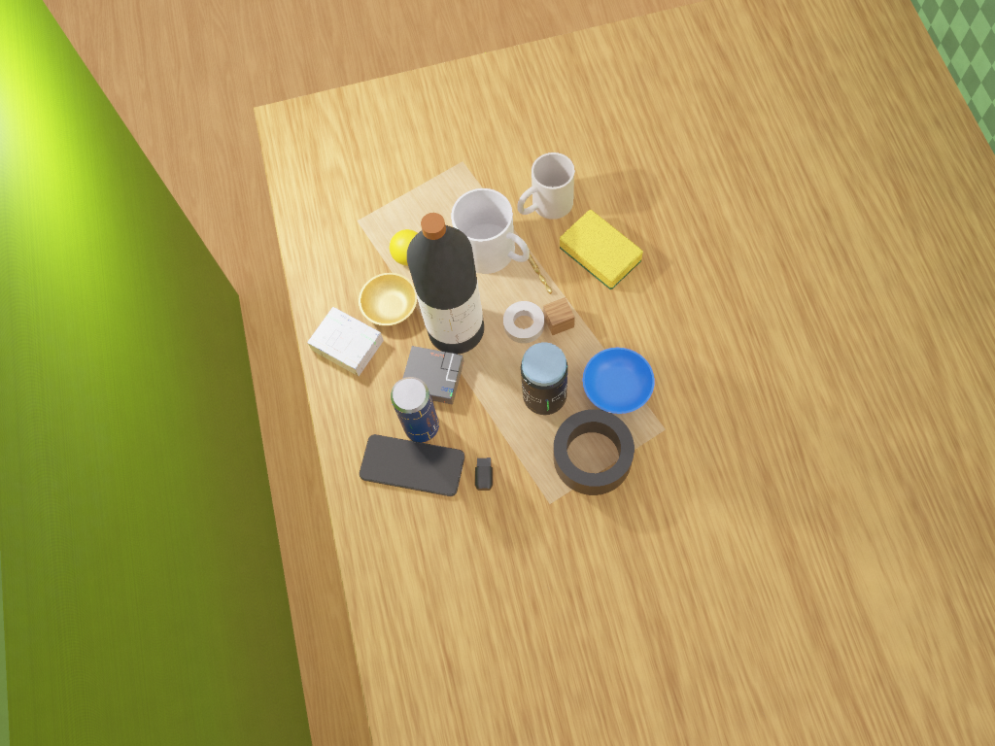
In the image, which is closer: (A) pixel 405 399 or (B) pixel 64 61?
(A) pixel 405 399

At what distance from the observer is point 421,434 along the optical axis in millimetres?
1381

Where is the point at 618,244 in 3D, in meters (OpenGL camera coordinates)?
(0.187, 0.199, -1.489)

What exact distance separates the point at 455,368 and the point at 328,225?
34.3 cm

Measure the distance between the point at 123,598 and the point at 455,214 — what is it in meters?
0.711

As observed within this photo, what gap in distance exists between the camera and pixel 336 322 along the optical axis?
4.807ft

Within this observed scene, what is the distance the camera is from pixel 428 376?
4.688ft

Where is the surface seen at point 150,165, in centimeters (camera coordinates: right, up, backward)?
(-62.7, 37.4, -173.7)

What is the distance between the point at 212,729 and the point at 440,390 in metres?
0.563

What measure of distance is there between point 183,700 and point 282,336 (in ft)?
3.552

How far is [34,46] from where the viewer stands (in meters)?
1.296

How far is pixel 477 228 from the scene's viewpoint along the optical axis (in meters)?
1.545

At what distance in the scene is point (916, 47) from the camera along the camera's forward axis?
1.639m

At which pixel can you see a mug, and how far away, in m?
[487,222], 1.545 m

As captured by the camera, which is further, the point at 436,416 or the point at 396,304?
the point at 396,304

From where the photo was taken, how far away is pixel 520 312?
4.835 ft

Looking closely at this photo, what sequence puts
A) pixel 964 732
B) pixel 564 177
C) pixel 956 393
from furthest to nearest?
pixel 564 177, pixel 956 393, pixel 964 732

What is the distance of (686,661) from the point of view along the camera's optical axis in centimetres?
128.1
